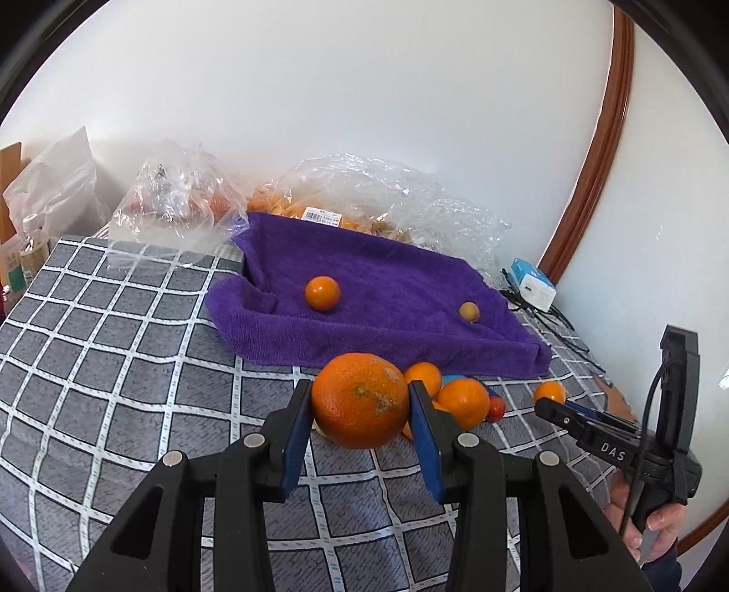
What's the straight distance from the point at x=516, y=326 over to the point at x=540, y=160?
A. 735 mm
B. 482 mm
B. 482 mm
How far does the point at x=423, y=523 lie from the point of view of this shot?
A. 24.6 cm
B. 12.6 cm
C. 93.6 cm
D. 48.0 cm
B. 12.6 cm
